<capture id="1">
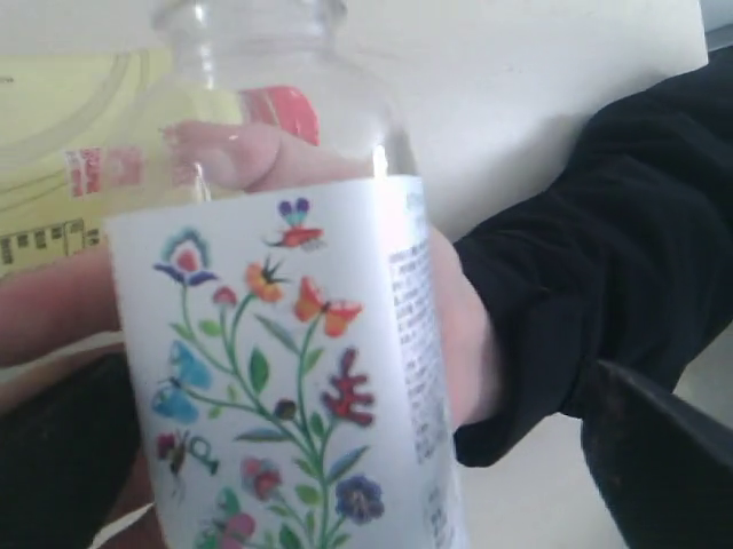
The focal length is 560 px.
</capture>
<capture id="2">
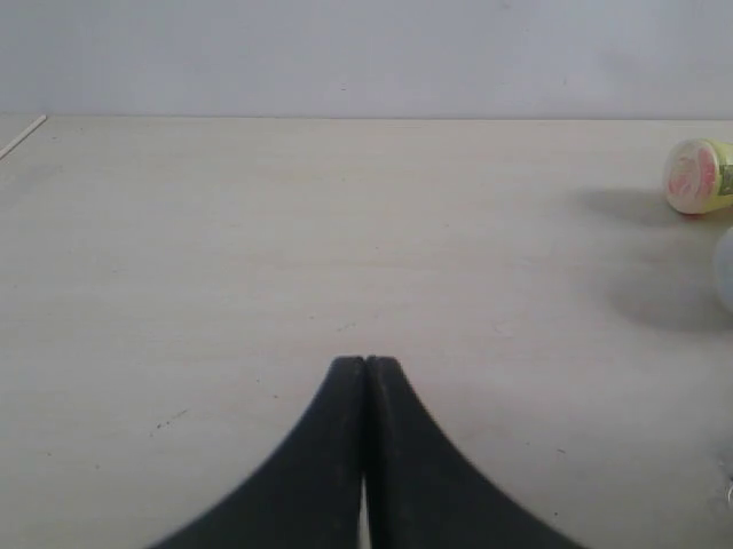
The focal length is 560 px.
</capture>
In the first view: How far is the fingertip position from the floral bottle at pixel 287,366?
0.034 m
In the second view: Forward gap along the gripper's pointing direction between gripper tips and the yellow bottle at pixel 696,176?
0.341 m
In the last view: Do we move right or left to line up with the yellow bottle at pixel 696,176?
right
